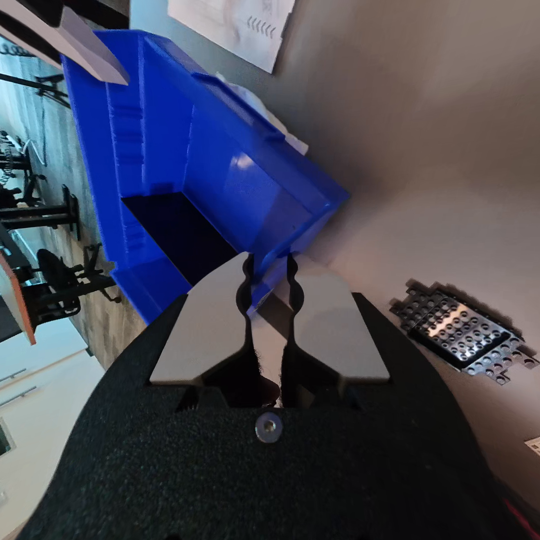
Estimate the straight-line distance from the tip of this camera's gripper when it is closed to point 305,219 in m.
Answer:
0.081

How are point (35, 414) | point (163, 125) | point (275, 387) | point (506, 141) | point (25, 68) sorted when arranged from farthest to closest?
point (35, 414), point (25, 68), point (275, 387), point (163, 125), point (506, 141)

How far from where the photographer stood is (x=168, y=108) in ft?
0.729

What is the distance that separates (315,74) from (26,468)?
479.4 centimetres

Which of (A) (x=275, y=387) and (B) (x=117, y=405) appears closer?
(B) (x=117, y=405)

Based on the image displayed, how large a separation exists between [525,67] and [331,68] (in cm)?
12.5

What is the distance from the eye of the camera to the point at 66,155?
2.194 metres

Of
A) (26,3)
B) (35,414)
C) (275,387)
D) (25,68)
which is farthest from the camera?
(35,414)

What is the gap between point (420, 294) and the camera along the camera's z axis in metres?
0.195

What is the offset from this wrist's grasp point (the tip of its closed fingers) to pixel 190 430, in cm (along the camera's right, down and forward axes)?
(-1.7, 4.3, -9.5)

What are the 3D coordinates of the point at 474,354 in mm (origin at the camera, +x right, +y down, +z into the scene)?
(169, 70, 188)

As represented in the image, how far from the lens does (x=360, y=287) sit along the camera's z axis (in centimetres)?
23.2

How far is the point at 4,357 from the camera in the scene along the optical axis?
11.321 feet

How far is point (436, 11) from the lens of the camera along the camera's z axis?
5.84 inches

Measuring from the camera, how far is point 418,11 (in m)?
0.153

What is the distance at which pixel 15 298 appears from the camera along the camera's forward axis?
1.502 m

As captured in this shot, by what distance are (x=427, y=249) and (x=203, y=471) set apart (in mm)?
213

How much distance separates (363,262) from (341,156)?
101 millimetres

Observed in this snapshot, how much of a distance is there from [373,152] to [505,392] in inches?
8.92

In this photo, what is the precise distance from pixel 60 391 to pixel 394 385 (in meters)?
4.979

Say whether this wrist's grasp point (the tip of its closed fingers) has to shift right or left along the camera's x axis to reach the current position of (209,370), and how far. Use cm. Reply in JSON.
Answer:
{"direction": "left", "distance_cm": 1.7}

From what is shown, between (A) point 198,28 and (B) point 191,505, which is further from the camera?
(A) point 198,28

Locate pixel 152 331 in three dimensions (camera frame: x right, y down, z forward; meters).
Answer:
(-0.040, 0.021, 0.078)

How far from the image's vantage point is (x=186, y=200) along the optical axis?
29.9 centimetres

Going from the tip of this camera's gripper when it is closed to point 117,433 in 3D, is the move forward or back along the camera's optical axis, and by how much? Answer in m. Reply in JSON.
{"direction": "back", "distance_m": 0.092}

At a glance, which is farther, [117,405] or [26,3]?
[26,3]

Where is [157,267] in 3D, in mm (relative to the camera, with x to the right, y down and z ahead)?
(-180, -3, 363)
